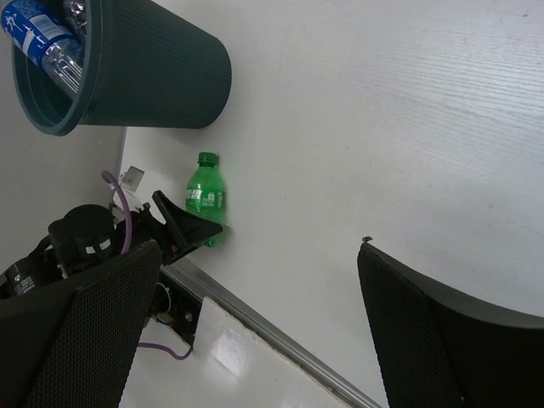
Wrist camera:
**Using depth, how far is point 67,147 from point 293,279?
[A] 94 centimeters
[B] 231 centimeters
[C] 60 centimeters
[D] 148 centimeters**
C

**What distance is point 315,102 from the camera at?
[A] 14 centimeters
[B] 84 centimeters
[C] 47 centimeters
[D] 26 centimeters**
C

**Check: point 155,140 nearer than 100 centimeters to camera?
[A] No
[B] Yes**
B

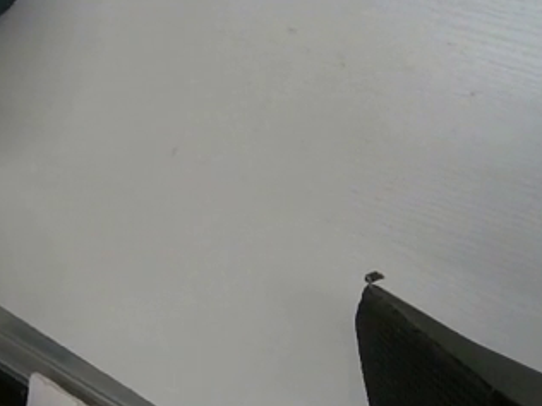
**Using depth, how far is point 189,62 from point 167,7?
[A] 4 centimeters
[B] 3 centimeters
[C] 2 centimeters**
A

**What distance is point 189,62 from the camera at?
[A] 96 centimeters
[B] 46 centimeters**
B

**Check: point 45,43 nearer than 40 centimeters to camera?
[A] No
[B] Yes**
A

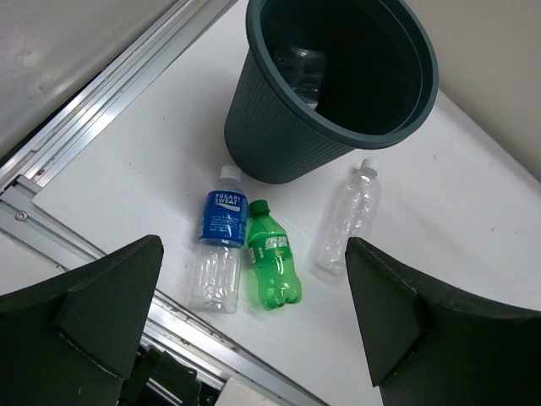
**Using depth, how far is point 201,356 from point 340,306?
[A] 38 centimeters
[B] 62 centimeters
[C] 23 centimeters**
C

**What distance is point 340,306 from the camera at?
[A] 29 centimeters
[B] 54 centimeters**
B

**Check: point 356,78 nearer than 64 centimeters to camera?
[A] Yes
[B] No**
A

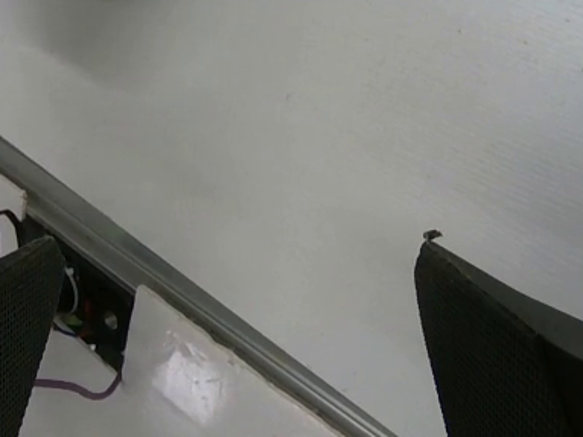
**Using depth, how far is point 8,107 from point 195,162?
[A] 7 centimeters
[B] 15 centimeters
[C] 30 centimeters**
C

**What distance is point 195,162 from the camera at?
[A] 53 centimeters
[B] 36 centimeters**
A

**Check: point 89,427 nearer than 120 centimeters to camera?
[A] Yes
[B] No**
A

